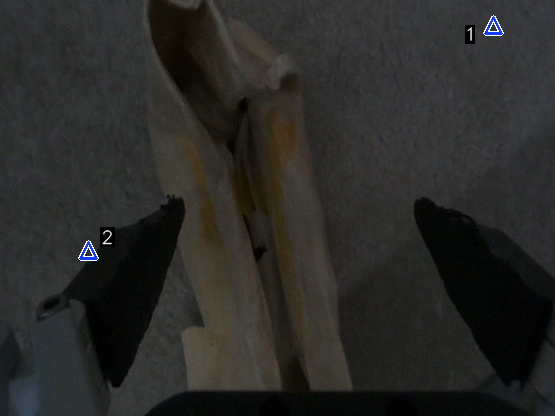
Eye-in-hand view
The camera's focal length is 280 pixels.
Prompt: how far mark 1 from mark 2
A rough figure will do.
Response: About 25 centimeters.

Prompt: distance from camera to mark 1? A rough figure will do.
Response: About 17 centimeters.

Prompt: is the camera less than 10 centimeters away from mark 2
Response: No.

